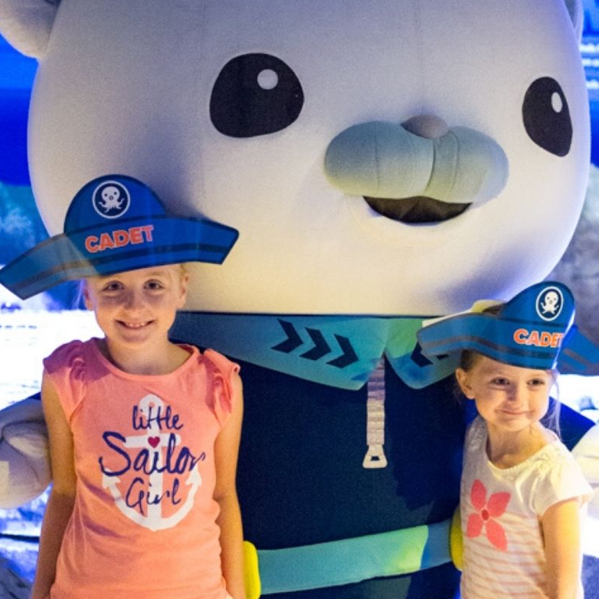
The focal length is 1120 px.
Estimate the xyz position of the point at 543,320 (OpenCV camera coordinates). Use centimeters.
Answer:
(41, 4, 187)

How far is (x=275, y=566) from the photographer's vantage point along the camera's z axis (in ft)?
6.42

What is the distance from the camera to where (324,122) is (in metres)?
1.87

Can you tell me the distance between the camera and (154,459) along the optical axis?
177cm

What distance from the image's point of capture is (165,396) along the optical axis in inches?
70.8

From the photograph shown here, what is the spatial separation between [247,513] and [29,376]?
6.32ft

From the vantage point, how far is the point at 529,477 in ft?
6.17

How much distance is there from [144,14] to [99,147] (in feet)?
0.79

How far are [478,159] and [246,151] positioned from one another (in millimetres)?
384

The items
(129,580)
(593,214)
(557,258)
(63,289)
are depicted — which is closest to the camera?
(129,580)

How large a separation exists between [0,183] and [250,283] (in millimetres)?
1908

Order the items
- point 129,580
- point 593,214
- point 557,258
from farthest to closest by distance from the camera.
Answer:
point 593,214, point 557,258, point 129,580

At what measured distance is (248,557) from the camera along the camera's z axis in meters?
1.92

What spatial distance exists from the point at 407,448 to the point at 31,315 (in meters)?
2.01

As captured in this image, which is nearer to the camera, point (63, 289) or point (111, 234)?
point (111, 234)

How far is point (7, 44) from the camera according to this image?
139 inches

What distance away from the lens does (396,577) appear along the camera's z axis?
2018 mm

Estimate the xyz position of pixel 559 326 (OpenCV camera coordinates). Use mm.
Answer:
(442, 46, 1884)

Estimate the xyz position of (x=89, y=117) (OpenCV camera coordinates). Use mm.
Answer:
(-365, -316, 1962)

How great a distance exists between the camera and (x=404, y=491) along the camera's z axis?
2016mm

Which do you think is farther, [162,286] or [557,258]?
[557,258]

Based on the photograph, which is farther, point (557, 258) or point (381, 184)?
point (557, 258)

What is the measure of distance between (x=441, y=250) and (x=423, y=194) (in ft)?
0.50
